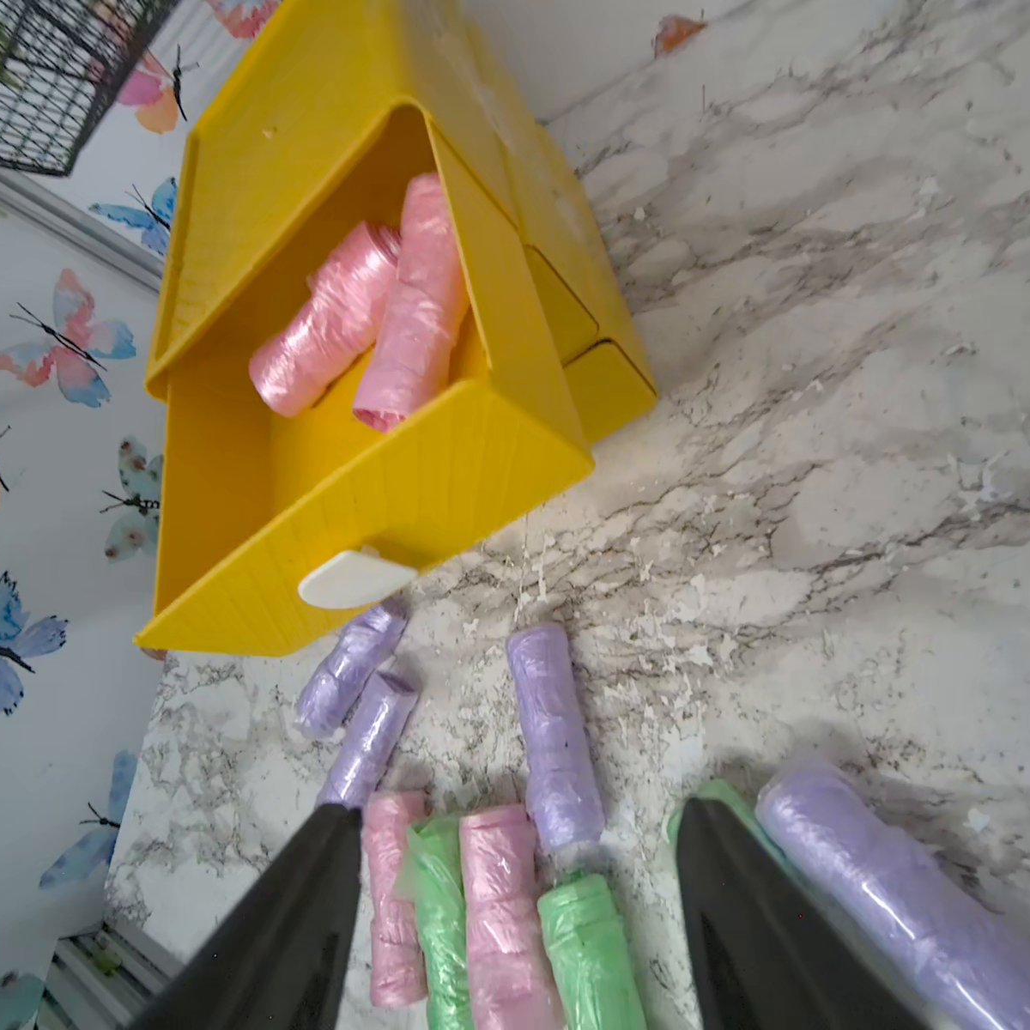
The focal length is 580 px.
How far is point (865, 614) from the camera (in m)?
0.27
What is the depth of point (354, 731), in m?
0.41
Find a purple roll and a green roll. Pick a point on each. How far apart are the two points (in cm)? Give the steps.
Purple roll: at (565, 799), depth ≈ 29.3 cm
Green roll: at (588, 949), depth ≈ 26.8 cm
Difference in the image plane ≈ 5.4 cm
Depth difference = 29.3 − 26.8 = 2.5 cm
Distance = √(difference in the image plane² + depth difference²) = √(5.4² + 2.5²) = 6.0 cm
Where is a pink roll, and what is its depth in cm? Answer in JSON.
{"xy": [330, 330], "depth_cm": 27.5}
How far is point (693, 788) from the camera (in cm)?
29.0
